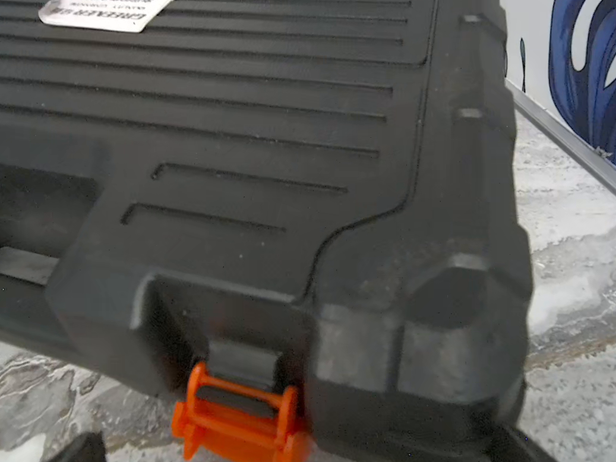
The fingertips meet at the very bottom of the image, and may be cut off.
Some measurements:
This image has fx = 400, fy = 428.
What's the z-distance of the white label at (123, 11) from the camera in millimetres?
207
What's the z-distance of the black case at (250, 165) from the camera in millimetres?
123
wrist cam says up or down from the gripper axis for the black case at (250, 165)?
up
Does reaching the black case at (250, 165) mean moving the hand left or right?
left
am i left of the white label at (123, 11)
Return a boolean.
False
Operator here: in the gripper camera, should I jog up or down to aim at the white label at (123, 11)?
up
